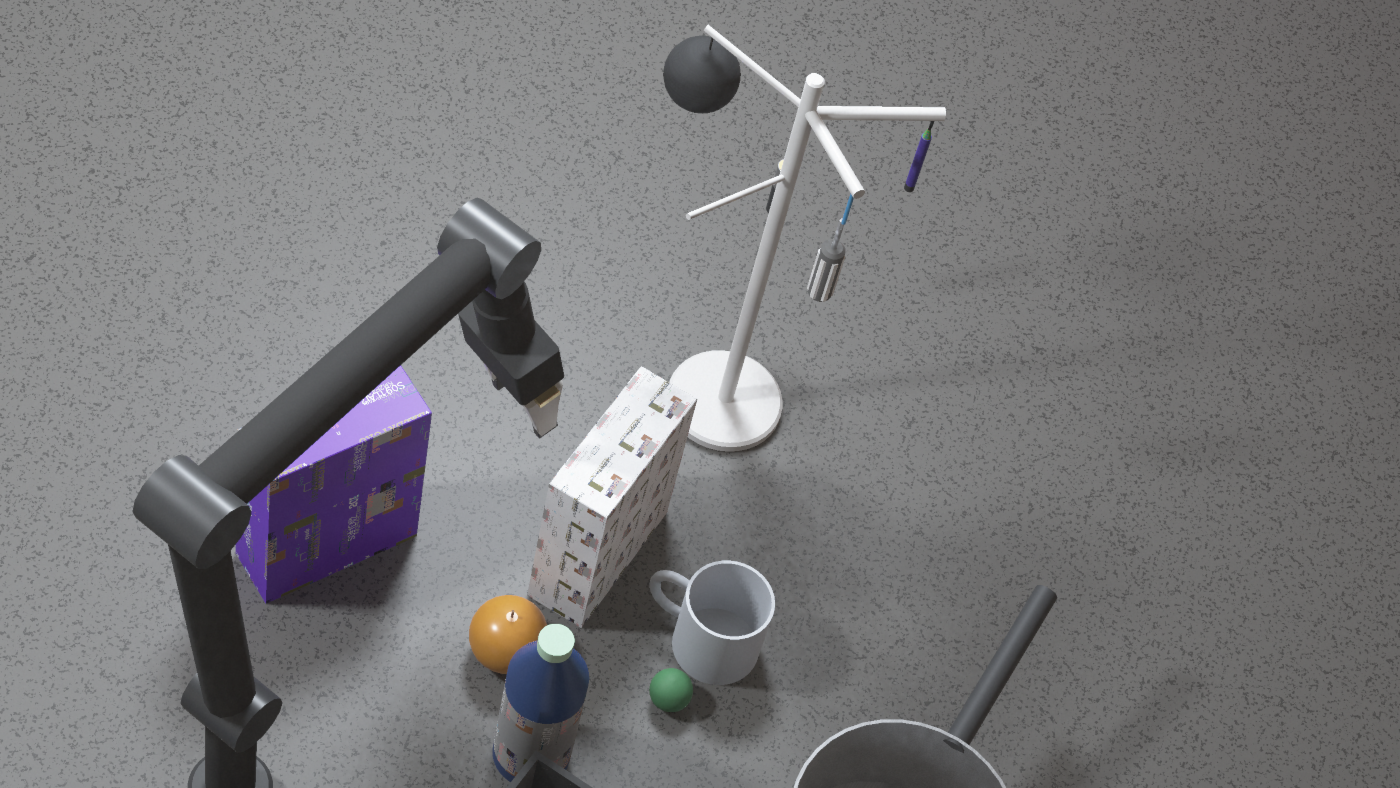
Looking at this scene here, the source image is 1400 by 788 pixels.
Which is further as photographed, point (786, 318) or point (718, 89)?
point (786, 318)

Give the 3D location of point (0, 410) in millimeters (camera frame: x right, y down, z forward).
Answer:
(-654, 15, 2503)

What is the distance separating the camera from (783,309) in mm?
2707

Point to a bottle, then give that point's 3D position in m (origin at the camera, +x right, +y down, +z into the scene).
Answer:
(541, 702), at (-0.133, 0.259, 2.244)

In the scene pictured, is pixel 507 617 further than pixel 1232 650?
No

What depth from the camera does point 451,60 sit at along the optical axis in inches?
111.21

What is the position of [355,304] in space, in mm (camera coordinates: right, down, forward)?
(-339, -88, 2631)

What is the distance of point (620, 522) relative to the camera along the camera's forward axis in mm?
2370

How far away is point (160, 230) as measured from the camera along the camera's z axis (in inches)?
104.16

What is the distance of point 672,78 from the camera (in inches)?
89.75

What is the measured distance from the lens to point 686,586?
2422 millimetres

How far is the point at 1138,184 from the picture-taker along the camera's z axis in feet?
9.426

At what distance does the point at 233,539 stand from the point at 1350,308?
1.402 m

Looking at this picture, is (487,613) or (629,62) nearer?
(487,613)

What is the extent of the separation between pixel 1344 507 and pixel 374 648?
3.212 ft

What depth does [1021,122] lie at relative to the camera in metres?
2.897

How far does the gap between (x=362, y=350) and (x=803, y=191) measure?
36.44 inches

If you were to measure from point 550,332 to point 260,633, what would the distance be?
439mm
